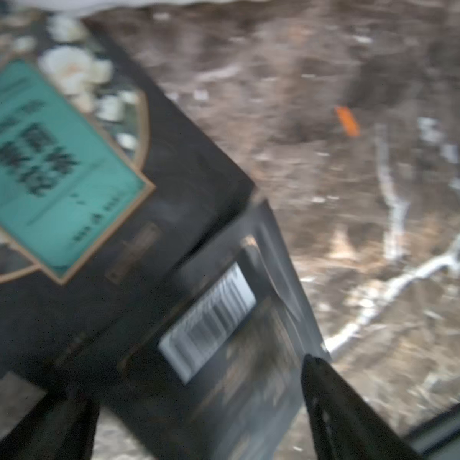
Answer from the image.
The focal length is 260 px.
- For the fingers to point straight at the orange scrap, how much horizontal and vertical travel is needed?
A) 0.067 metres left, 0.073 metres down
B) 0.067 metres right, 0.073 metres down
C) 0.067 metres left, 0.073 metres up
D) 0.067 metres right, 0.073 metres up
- D) 0.067 metres right, 0.073 metres up
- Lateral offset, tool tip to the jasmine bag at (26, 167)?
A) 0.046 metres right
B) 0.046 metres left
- B) 0.046 metres left
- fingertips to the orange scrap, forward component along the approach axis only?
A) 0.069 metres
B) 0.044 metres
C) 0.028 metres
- A) 0.069 metres
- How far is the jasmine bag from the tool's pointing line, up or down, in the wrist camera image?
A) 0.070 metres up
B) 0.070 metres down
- A) 0.070 metres up
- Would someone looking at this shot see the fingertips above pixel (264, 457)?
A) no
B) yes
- B) yes
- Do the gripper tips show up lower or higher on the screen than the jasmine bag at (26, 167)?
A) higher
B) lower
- B) lower
